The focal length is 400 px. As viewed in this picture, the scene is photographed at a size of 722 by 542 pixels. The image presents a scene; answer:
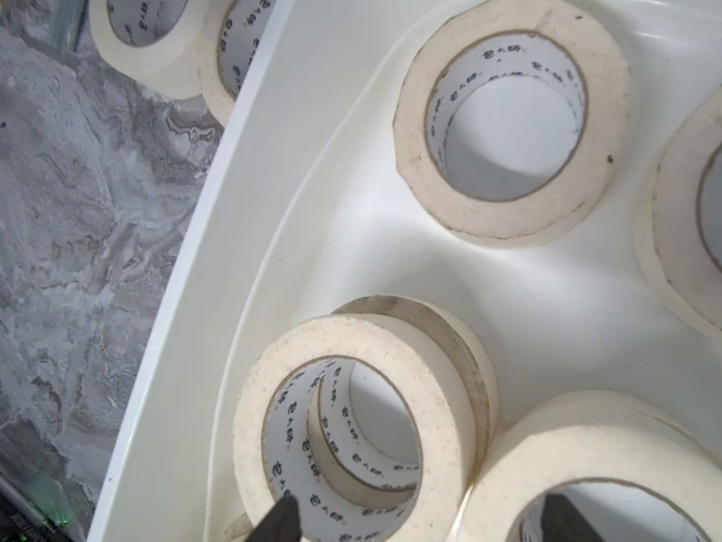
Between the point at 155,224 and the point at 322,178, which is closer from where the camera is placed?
the point at 322,178

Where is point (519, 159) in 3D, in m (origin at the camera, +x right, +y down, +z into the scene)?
(0.094, -0.061, 0.225)

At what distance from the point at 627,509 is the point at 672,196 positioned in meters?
0.15

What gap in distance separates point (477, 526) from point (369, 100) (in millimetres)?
227

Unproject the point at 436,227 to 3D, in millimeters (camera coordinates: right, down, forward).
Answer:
(47, -25, 240)

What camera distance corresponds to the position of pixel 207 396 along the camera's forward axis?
9.68 inches

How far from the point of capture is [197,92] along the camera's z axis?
13.02 inches

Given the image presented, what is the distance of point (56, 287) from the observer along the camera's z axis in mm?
374

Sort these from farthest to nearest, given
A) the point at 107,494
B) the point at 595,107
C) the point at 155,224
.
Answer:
1. the point at 155,224
2. the point at 107,494
3. the point at 595,107

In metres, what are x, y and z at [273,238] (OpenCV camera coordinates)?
(-0.048, -0.017, 0.244)

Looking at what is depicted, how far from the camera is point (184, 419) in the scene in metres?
0.24

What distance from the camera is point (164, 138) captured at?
34.1 centimetres

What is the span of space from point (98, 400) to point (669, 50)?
445mm

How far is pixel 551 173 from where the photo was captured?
0.22 m

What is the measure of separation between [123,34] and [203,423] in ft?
0.91

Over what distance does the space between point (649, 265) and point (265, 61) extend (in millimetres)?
205

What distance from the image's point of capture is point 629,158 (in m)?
0.20

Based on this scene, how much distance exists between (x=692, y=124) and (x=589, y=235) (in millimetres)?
65

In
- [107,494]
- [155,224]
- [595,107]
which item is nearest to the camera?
[595,107]

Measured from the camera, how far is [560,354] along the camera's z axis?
0.20 meters

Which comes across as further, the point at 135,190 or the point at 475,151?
the point at 135,190

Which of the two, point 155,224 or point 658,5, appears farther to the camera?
point 155,224

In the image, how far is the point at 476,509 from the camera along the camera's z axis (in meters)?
0.15
